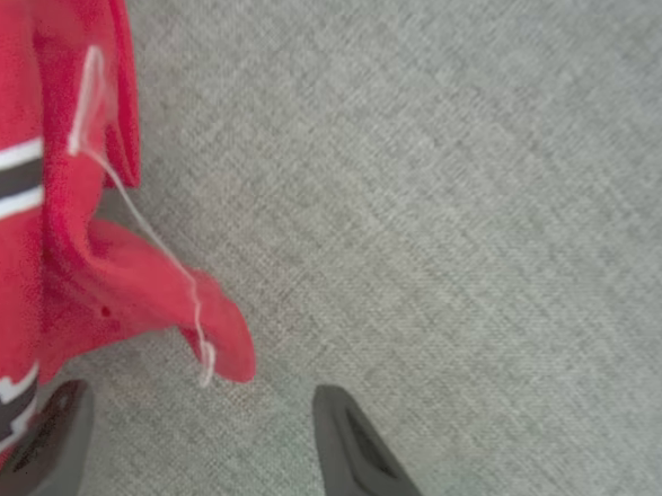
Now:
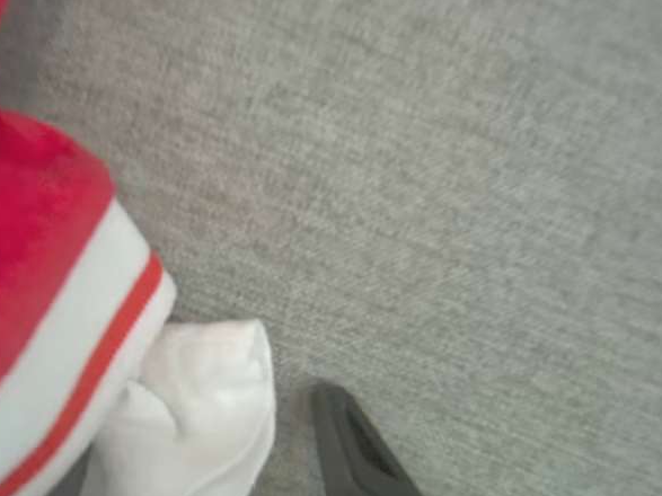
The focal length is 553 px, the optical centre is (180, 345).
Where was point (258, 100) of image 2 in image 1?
out of view
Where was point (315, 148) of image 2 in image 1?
out of view
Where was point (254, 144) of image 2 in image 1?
out of view
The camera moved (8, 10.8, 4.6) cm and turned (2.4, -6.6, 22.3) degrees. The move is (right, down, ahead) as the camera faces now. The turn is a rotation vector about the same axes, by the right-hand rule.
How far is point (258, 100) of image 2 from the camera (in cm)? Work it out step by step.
Match in image 1: out of view, so can't triangulate
Depth by eye ≈ 8.6 cm
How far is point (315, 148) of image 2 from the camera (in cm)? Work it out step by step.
Match in image 1: out of view, so can't triangulate
Depth by eye ≈ 8.7 cm
